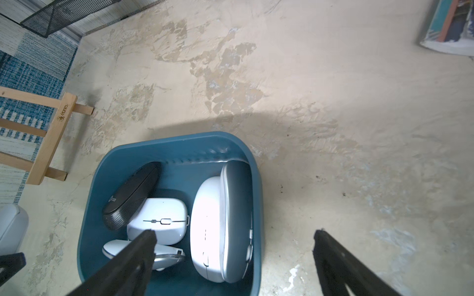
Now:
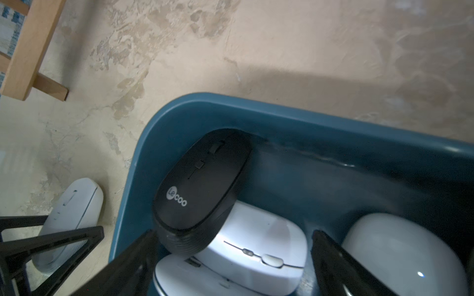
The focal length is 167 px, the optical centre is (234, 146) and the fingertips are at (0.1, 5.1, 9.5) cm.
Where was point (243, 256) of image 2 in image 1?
[151, 224]
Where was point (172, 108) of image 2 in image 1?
[106, 157]
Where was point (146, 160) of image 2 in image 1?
[98, 188]
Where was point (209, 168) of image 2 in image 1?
[130, 181]
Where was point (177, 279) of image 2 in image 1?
[114, 245]
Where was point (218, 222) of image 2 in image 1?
[132, 206]
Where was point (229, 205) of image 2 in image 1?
[140, 197]
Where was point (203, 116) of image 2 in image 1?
[126, 157]
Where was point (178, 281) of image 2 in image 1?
[116, 245]
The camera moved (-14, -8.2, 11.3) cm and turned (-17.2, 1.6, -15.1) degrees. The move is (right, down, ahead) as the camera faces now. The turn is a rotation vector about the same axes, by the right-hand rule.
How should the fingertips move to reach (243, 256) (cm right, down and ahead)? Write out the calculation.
In image 1: (151, 224)
Lens distortion: small
Without the rotation = (151, 224) rotated by (17.2, -1.6, 15.1) degrees = (141, 147)
Shift in y = 147 − 256 = -109 px
Pixels from centre = 147 − 146 = 1 px
Depth = (focal length × move down − pixels from centre × move ahead) / shift = (167 × (-8.2) − 1 × 11.3) / (-109) = (-1369.4 − 11.3) / (-109) = -1380.7 / (-109) = 12.7 cm
Right of the camera ≈ 0.7 cm
Down from the camera ≈ 7.8 cm
From the fingertips = (right, down, depth) − fingertips = (0.7, 7.8, 12.7) − (0.1, 5.1, 9.5) = (0.6, 2.7, 3.2) cm
Between the fingers? no
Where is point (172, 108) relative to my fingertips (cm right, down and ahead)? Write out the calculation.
In image 1: (106, 157)
Lens distortion: small
Without the rotation = (106, 157) rotated by (17.2, -1.6, 15.1) degrees = (99, 68)
Shift in x = 99 − 172 = -73 px
Pixels from centre = 99 − 234 = -135 px
Depth = (focal length × move right − pixels from centre × move ahead) / shift = (167 × (-14) − (-135) × 11.3) / (-73) = (-2338 − (-1525.5)) / (-73) = -812.5 / (-73) = 11.1 cm
Right of the camera ≈ -4.1 cm
Down from the camera ≈ -2.3 cm
From the fingertips = (right, down, depth) − fingertips = (-4.1, -2.3, 11.1) − (0.1, 5.1, 9.5) = (-4.2, -7.4, 1.6) cm
Between the fingers? no
